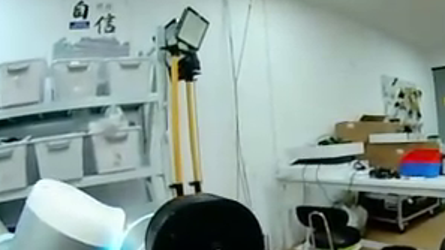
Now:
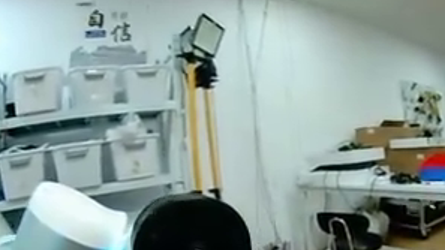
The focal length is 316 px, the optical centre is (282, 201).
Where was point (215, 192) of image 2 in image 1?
[195, 185]
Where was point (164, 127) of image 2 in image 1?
[145, 120]
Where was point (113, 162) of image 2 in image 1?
[94, 155]
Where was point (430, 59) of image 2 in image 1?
[412, 55]
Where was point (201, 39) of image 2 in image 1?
[186, 32]
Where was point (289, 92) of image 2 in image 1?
[271, 85]
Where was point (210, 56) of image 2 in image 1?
[194, 49]
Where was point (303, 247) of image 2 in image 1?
[281, 240]
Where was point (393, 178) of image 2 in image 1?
[372, 173]
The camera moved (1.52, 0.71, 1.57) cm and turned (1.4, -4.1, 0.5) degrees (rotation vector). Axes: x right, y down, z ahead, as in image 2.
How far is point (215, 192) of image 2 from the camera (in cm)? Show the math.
Match in image 1: (195, 185)
Lens distortion: small
With the camera's turn undone = (195, 185) rotated by (-1.4, 4.1, -0.5) degrees = (219, 194)
Shift in x = 219 − 215 = 4 px, too small to triangulate
Depth ≈ 194.9 cm
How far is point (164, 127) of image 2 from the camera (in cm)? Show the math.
Match in image 1: (145, 120)
Lens distortion: too large to triangulate
Depth ≈ 192.1 cm
